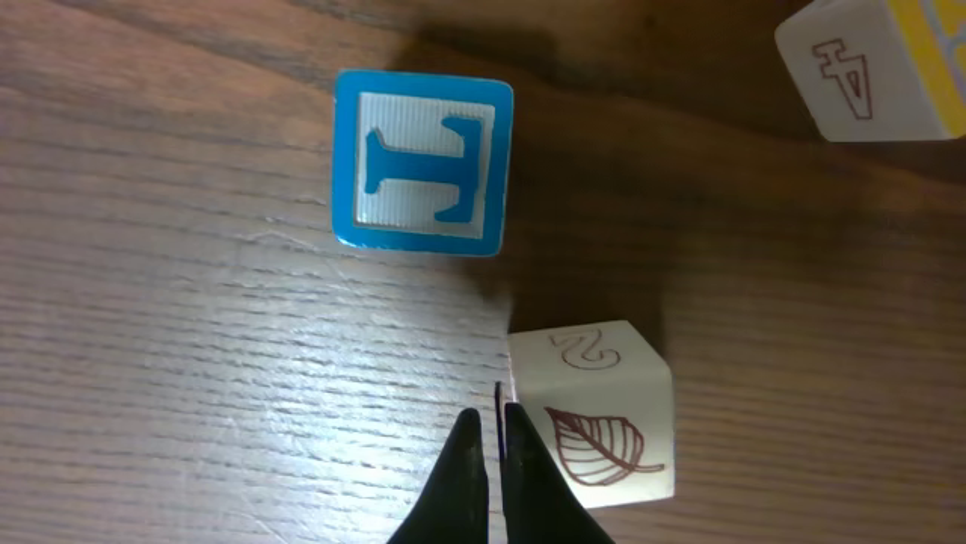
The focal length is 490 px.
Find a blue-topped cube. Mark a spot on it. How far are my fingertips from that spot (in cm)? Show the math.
Where the fingertips would meet: pixel (477, 449), depth: about 9.5 cm
Blue-topped cube: pixel (424, 126), depth: about 8.3 cm
Ahead = object depth - fingertip depth = 8.3 - 9.5 = -1.2 cm
Right of the fingertips: about -0.9 cm
Down from the fingertips: about -5.9 cm
Straight-line distance = sqrt(ahead^2 + right^2 + down^2) = sqrt((-1.2)^2 + (-0.9)^2 + (-5.9)^2) = 6.1 cm
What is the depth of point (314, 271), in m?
0.12
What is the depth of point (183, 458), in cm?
13.0
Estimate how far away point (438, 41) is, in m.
0.11
